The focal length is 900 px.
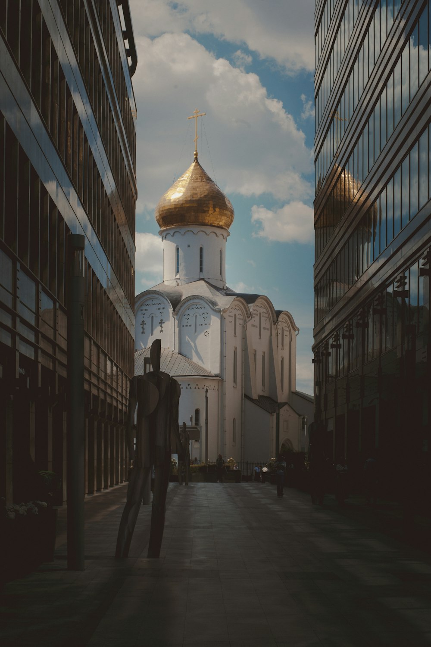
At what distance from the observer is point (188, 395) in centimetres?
7594

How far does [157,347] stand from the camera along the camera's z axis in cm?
1302

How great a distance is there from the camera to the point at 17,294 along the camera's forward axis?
55.8 feet

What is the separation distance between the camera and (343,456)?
39.0 meters

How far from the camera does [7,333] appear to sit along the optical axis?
16.2m

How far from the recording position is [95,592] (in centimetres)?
960

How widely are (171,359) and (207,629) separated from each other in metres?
71.7

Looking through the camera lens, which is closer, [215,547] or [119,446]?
[215,547]

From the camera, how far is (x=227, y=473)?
199 ft

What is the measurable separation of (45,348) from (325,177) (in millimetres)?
27203

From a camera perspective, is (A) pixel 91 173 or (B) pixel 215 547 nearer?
(B) pixel 215 547

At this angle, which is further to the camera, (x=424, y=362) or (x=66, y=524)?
(x=424, y=362)

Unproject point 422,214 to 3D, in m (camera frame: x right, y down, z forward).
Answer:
(5.57, -2.94, 24.25)

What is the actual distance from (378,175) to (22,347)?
17.0 metres

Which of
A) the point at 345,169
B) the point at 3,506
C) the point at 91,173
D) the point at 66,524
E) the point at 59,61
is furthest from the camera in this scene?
the point at 345,169

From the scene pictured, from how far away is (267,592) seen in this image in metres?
9.77

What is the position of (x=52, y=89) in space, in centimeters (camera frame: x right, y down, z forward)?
(-387, -557, 2145)

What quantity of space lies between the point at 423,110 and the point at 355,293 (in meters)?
12.6

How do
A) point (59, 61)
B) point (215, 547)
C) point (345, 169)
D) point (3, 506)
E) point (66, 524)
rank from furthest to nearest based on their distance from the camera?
point (345, 169)
point (59, 61)
point (66, 524)
point (215, 547)
point (3, 506)

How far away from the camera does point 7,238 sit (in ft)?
54.0

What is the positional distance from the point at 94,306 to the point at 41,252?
10.8 meters

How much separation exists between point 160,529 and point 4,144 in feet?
24.7

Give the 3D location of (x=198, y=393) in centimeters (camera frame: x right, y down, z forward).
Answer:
(-147, 588, 7619)
